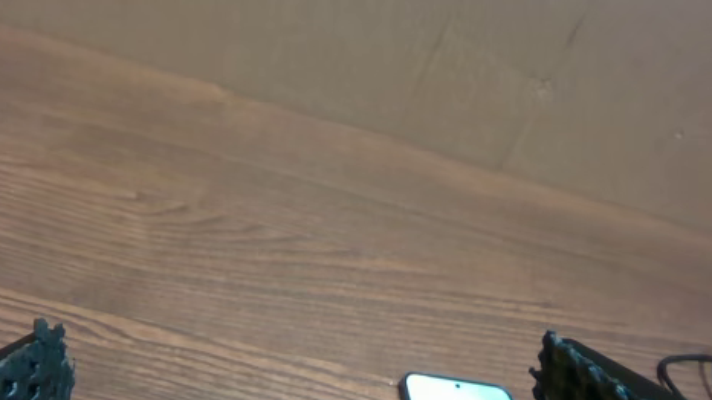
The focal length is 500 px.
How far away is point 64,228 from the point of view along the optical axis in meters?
0.320

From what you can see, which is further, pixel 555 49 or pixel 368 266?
pixel 555 49

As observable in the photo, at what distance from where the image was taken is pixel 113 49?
56.4 centimetres

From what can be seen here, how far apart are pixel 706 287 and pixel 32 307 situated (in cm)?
66.4

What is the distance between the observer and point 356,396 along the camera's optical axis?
301mm

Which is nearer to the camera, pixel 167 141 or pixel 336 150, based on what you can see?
pixel 167 141

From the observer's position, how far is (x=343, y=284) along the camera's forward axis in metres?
0.378

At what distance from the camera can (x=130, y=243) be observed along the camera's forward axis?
331 mm

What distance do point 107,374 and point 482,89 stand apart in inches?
20.46

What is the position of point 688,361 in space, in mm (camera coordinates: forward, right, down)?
(459, 285, 139)

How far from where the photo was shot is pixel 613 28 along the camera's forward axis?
0.593 metres

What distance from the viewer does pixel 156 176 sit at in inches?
15.87

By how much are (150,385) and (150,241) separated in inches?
4.50

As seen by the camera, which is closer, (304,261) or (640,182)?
(304,261)

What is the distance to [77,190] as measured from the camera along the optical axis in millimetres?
354

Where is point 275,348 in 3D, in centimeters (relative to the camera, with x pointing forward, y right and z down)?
(30.7, -5.0, 9.2)

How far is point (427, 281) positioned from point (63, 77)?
1.362 feet
